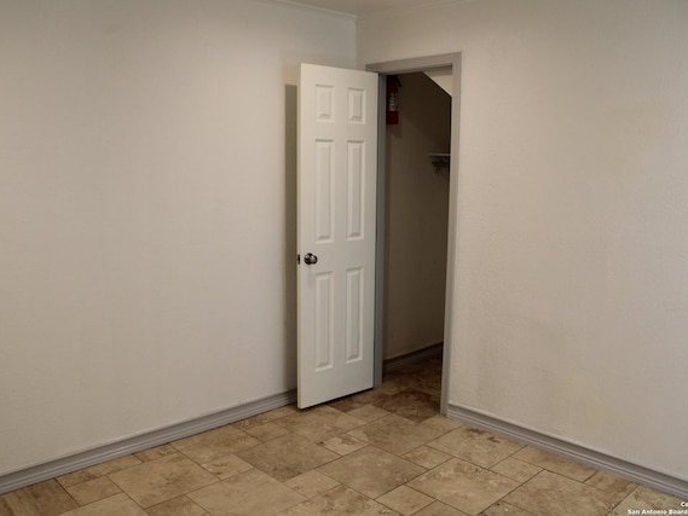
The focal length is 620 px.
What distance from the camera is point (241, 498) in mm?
2829

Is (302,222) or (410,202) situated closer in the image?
(302,222)

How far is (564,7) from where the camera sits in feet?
9.99

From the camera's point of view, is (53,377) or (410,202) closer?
(53,377)

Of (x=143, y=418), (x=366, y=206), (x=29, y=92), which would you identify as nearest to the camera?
(x=29, y=92)

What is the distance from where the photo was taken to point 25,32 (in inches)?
107

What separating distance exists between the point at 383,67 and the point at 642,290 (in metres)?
2.06

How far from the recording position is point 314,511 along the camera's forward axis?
2721 millimetres

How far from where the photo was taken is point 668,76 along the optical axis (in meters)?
2.74

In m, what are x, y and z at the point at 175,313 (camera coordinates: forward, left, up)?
(3.36, 0.92, -0.30)

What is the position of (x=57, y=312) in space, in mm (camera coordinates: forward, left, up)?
(2921, 1357, -258)

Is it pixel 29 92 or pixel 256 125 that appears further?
pixel 256 125

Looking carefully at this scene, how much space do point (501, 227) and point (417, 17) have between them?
4.49ft

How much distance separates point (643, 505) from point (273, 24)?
3148 mm

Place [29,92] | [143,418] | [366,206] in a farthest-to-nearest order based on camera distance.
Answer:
[366,206]
[143,418]
[29,92]

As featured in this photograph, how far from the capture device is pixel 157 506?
275cm

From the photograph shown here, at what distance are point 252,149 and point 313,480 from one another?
1851 millimetres

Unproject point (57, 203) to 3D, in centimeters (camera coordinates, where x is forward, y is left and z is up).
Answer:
(287, 134, 25)

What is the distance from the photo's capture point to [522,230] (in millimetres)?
3313

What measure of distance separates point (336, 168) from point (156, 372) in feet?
5.20

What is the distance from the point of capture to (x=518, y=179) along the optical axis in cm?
331

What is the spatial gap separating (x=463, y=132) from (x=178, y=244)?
1.72 metres

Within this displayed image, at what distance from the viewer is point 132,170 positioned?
311cm
